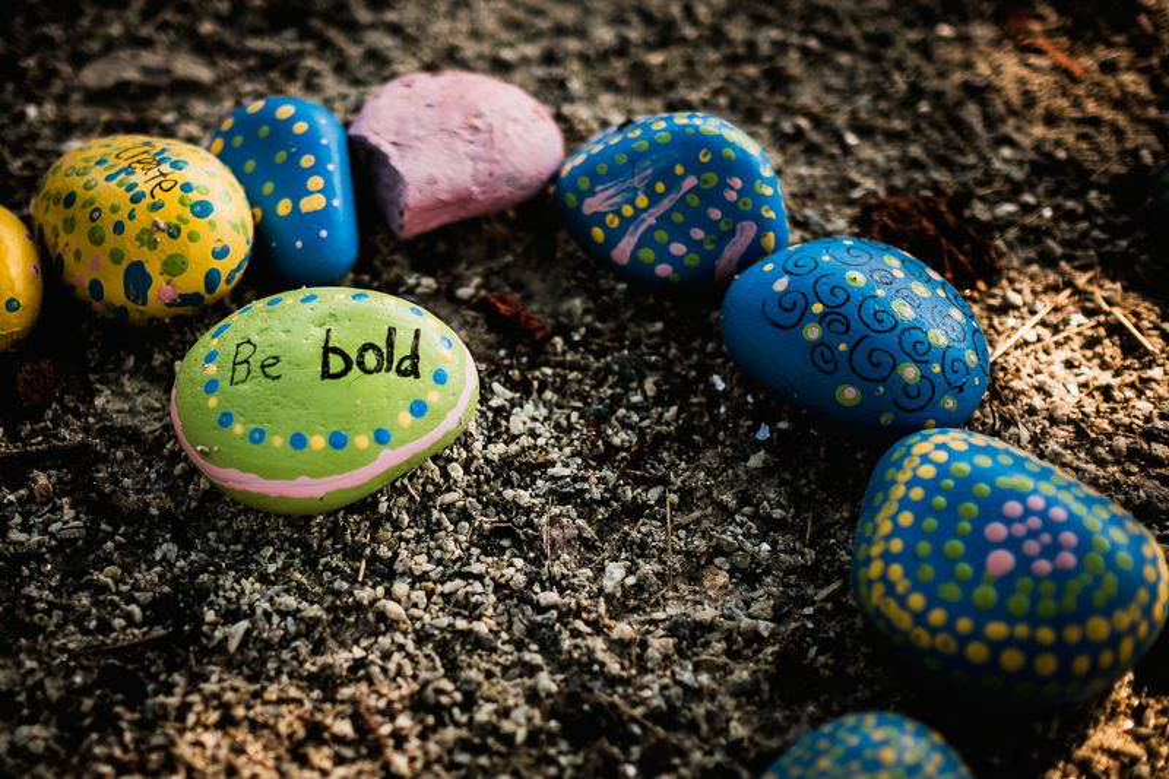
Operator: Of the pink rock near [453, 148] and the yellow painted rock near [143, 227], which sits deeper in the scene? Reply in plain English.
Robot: I think the pink rock.
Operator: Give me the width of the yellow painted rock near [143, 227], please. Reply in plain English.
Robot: Somewhere near 4.2 cm.
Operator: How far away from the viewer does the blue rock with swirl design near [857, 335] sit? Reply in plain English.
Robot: About 20.6 cm from the camera.
